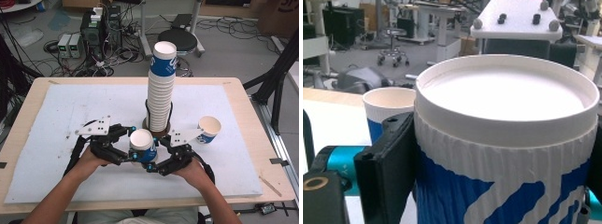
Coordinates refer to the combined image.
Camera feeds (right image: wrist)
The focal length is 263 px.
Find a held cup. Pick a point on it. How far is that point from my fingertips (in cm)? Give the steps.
Where the fingertips would meet: pixel (496, 144), depth ≈ 11.4 cm
Held cup: pixel (502, 164), depth ≈ 7.0 cm
Ahead = object depth - fingertip depth = 7.0 - 11.4 = -4.4 cm
Right of the fingertips ≈ -0.2 cm
Down from the fingertips ≈ 0.2 cm
Total distance = √(ahead² + right² + down²) = √((-4.4)² + (-0.2)² + 0.2²) = 4.4 cm
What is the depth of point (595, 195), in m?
0.09
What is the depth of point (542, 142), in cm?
6.9
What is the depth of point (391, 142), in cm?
7.9
